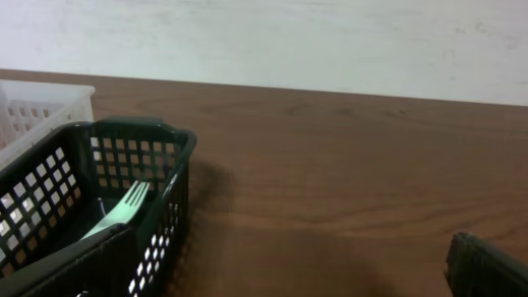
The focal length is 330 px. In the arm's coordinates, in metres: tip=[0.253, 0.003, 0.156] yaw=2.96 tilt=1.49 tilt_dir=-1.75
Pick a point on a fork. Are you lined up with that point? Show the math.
Fork: pixel (131, 208)
Spot straight below the gripper: below the picture
Gap right in the picture ≈ -0.149 m
Gap up in the picture ≈ 0.168 m
Picture right, in the arm's axes = (cos(yaw), sin(yaw)) = (cos(2.96), sin(2.96)) = (-0.984, 0.181)
Picture up, in the arm's axes = (-sin(yaw), cos(yaw)) = (-0.181, -0.984)
Move = gap right × picture right + gap up × picture up = -0.149 × (-0.984, 0.181) + 0.168 × (-0.181, -0.984) = (0.116, -0.192) m
New position = tip + move = (0.253, 0.003) + (0.116, -0.192) = (0.369, -0.189) m
Distance to move = √(0.116² + (-0.192)²) = 0.224 m
Lined up (within 0.02 m)? 0.224 ≥ 0.02, so no
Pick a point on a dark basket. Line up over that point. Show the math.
Dark basket: pixel (36, 208)
Spot straight below the gripper: below the picture
Gap right in the picture ≈ -0.206 m
Gap up in the picture ≈ 0.134 m
Picture right, in the arm's axes = (cos(yaw), sin(yaw)) = (cos(2.96), sin(2.96)) = (-0.984, 0.181)
Picture up, in the arm's axes = (-sin(yaw), cos(yaw)) = (-0.181, -0.984)
Move = gap right × picture right + gap up × picture up = -0.206 × (-0.984, 0.181) + 0.134 × (-0.181, -0.984) = (0.178, -0.169) m
New position = tip + move = (0.253, 0.003) + (0.178, -0.169) = (0.431, -0.166) m
Distance to move = √(0.178² + (-0.169)²) = 0.245 m
Already lined up (within 0.02 m)? 0.245 ≥ 0.02, so no
